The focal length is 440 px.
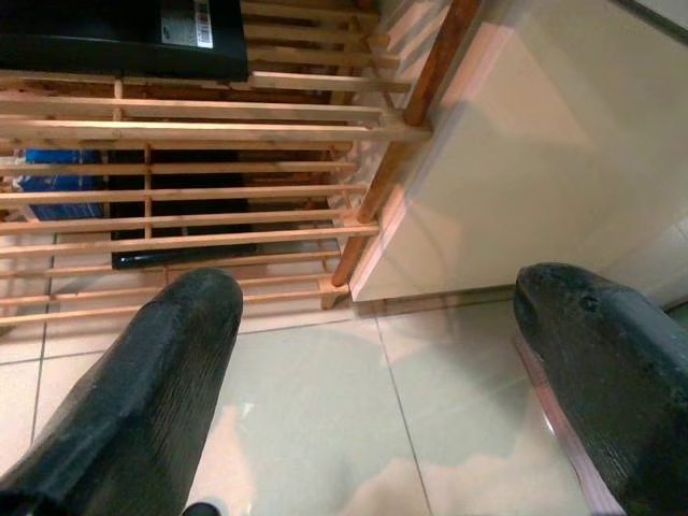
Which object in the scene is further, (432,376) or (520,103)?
(432,376)

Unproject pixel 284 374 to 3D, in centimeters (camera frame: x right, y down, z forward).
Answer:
(-10.3, 21.0, 73.9)

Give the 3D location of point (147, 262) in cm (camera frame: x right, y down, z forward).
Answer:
(-32.9, 1.9, 72.1)

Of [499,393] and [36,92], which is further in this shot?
[499,393]

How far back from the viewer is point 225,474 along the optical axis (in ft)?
2.098

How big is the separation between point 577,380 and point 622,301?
0.67 inches

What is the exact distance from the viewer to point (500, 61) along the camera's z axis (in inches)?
13.74

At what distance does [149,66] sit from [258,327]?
491 millimetres

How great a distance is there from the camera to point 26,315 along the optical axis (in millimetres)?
669

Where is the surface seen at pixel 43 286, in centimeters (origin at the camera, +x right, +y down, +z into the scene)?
(-48.1, 5.6, 68.7)

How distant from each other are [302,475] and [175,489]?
67.0 centimetres

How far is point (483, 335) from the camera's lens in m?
0.884

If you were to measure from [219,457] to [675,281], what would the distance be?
2.904 feet

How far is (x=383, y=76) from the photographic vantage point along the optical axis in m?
0.508

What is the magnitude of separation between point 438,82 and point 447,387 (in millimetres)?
593

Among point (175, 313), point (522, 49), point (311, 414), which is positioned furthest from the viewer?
point (311, 414)

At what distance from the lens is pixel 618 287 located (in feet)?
0.250

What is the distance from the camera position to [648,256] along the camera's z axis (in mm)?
852

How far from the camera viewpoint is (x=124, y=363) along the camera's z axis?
0.061 meters

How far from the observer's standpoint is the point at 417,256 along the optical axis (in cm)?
66.2

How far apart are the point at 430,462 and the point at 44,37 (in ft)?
2.498

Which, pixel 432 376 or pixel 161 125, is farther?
pixel 432 376

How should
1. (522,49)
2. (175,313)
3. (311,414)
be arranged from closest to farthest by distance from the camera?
(175,313) < (522,49) < (311,414)
